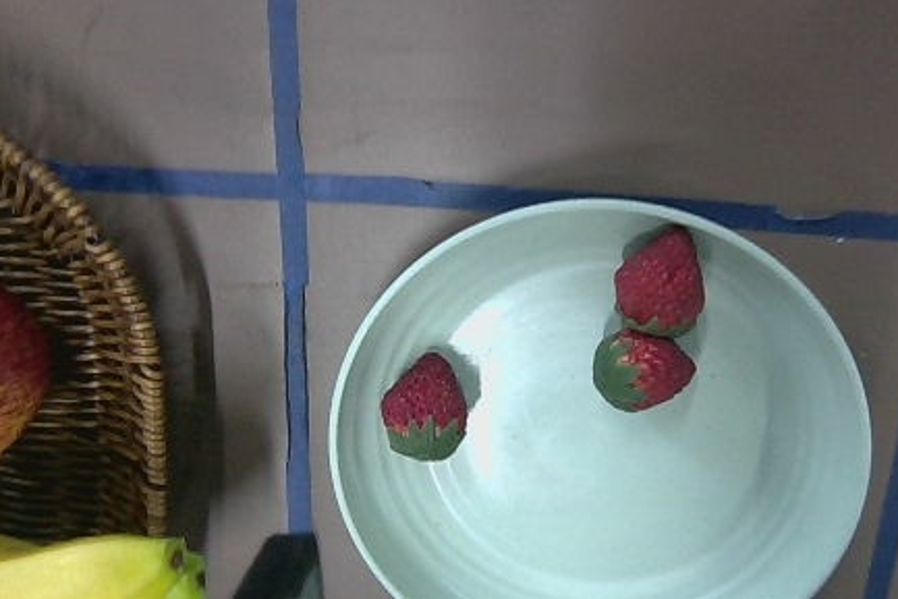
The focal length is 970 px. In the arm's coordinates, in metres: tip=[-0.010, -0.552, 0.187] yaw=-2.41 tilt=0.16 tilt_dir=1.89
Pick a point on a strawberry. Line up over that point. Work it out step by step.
Strawberry: at (426, 411)
Where the gripper would land: (620, 238)
Offset right in the image ≈ -0.067 m
Offset up in the image ≈ -0.058 m
Image right, in the arm's axes = (cos(yaw), sin(yaw)) = (cos(-2.41), sin(-2.41)) = (-0.744, -0.668)
Image up, in the arm's axes = (-sin(yaw), cos(yaw)) = (0.668, -0.744)
Move = offset right × image right + offset up × image up = -0.067 × (-0.744, -0.668) + (-0.058) × (0.668, -0.744) = (0.011, 0.088) m
New position = tip + move = (-0.010, -0.552) + (0.011, 0.088) = (0.001, -0.464) m
Distance to move = √(0.011² + 0.088²) = 0.089 m
Already lined up (within 0.02 m)? 0.089 ≥ 0.02, so no
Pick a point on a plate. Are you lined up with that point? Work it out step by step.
Plate: at (592, 542)
Where the gripper would land: (620, 238)
Offset right in the image ≈ -0.011 m
Offset up in the image ≈ -0.129 m
Image right, in the arm's axes = (cos(yaw), sin(yaw)) = (cos(-2.41), sin(-2.41)) = (-0.744, -0.668)
Image up, in the arm's axes = (-sin(yaw), cos(yaw)) = (0.668, -0.744)
Move = offset right × image right + offset up × image up = -0.011 × (-0.744, -0.668) + (-0.129) × (0.668, -0.744) = (-0.078, 0.103) m
New position = tip + move = (-0.010, -0.552) + (-0.078, 0.103) = (-0.088, -0.449) m
Distance to move = √((-0.078)² + 0.103²) = 0.129 m
Lined up (within 0.02 m)? 0.129 ≥ 0.02, so no
